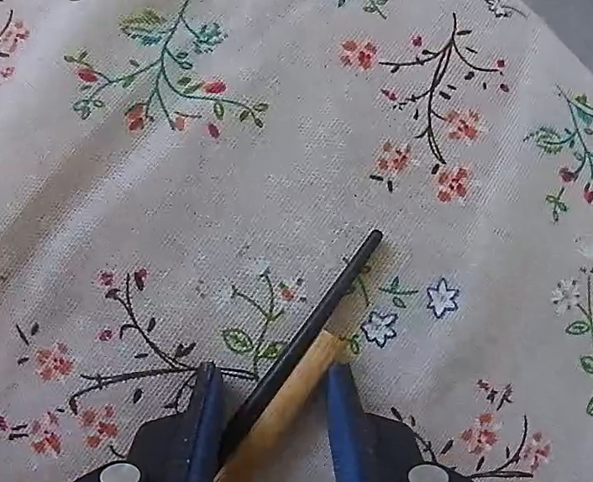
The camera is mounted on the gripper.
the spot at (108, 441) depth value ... 0.117 metres
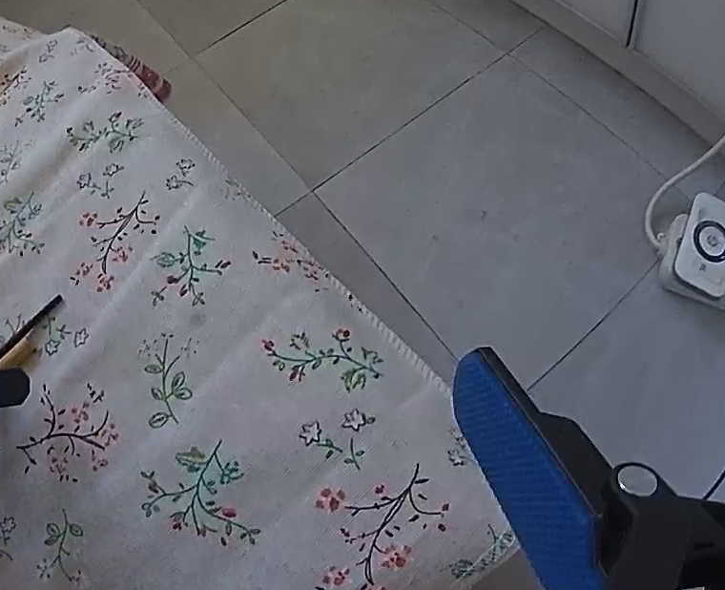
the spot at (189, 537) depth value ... 0.226 metres
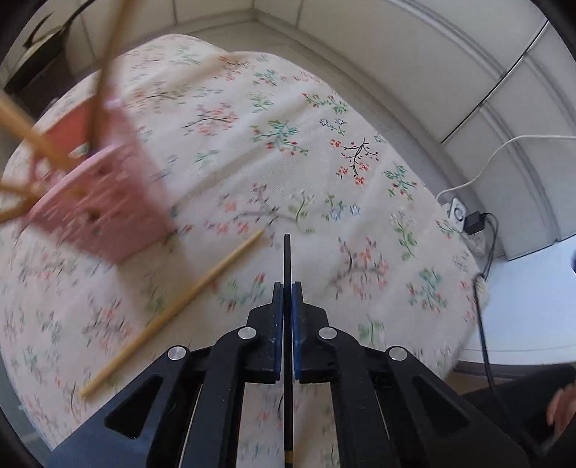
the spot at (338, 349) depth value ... 0.066 metres
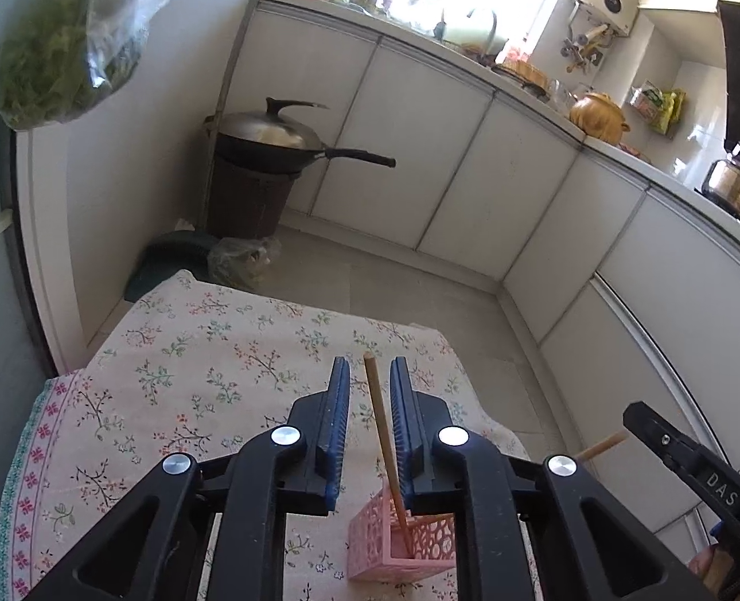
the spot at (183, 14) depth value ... 0.436 metres
